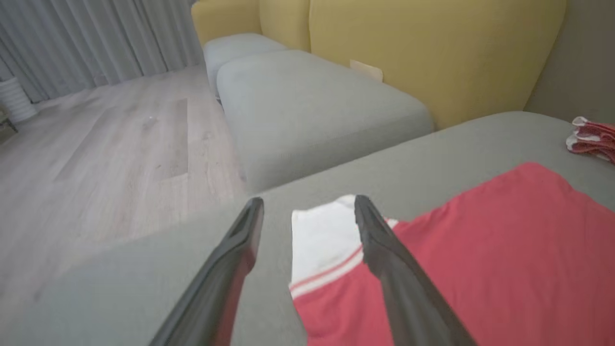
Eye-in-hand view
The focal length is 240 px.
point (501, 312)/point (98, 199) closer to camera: Point (501, 312)
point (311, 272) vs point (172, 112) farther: Point (172, 112)
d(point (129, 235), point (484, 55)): 49.6 inches
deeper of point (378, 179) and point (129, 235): Point (129, 235)
